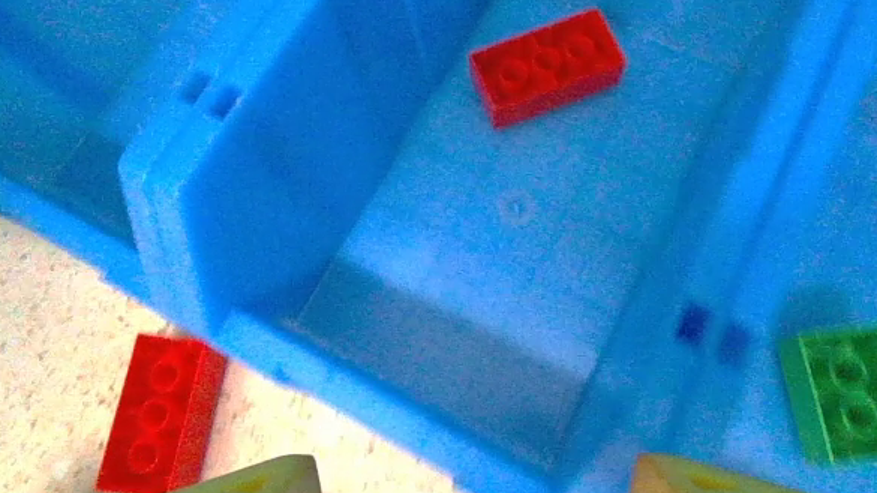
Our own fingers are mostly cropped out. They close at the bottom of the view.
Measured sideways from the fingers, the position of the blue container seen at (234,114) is 7 cm left.
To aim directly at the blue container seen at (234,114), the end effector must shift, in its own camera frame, up.
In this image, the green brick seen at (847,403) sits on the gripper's right.
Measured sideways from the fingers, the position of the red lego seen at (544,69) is 3 cm right.
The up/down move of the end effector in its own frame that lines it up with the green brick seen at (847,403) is 7 cm down.
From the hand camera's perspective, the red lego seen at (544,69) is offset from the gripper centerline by 3 cm up.
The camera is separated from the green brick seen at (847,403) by 21 cm.
